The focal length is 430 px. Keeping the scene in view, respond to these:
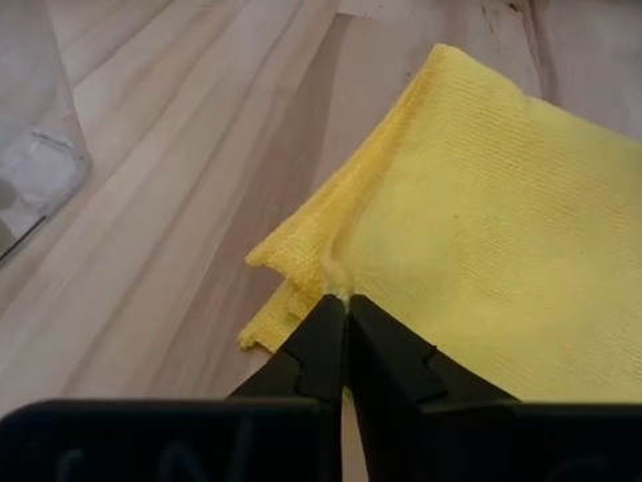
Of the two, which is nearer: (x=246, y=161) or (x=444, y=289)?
(x=444, y=289)

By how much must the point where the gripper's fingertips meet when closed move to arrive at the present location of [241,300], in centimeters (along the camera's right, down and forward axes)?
(-3.6, 0.1, 4.3)

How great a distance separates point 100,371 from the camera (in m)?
0.133

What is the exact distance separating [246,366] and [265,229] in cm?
5.8

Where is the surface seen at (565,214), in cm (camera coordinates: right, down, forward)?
(9.3, -1.0, 16.6)

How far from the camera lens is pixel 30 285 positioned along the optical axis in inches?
5.95

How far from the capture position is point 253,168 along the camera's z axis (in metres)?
0.198

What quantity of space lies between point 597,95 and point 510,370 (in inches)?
7.92

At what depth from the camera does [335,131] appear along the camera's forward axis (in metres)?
0.219

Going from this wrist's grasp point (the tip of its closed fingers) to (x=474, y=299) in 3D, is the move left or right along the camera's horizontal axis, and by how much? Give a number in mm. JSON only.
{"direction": "right", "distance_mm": 46}

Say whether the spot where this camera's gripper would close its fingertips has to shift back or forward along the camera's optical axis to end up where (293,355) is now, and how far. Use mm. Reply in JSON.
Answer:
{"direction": "back", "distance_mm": 38}

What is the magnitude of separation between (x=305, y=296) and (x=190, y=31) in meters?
0.219

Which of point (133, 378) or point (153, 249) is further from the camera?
point (153, 249)

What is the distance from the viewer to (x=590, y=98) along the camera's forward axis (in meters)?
0.254

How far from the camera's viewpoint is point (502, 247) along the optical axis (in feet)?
0.528

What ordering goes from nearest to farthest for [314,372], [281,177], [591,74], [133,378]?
1. [314,372]
2. [133,378]
3. [281,177]
4. [591,74]

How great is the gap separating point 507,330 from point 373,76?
169 mm

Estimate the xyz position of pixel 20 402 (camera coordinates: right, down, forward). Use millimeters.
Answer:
(-90, 48, 125)

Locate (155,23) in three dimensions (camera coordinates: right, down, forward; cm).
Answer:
(-10.9, -14.3, 28.3)

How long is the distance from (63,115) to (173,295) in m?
0.128

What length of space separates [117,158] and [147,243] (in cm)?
5.5

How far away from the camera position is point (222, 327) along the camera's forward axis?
146 millimetres

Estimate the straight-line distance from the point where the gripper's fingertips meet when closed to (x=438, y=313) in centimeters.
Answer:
5.0

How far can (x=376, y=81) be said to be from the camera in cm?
25.2

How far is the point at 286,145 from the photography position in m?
0.210

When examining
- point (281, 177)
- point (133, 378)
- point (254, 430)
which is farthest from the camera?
point (281, 177)

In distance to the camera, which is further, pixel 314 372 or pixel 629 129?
pixel 629 129
